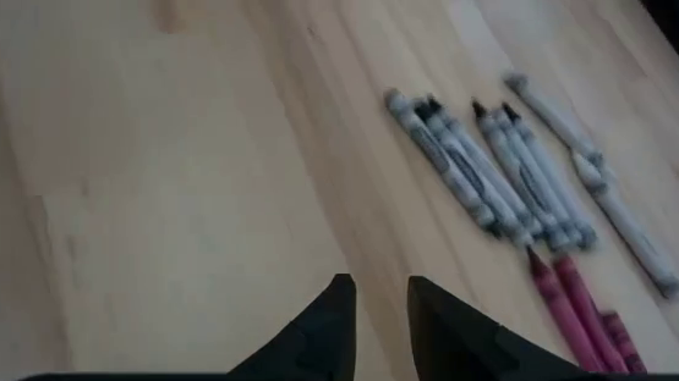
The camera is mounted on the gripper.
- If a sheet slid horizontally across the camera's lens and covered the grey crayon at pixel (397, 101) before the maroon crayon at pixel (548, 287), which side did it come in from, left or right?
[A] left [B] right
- A
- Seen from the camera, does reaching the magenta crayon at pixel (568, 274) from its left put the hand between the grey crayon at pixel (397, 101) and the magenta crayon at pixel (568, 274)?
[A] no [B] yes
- B
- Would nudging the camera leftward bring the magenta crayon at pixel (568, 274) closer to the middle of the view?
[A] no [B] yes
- A
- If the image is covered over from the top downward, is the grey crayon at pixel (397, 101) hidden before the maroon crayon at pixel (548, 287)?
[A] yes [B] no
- A
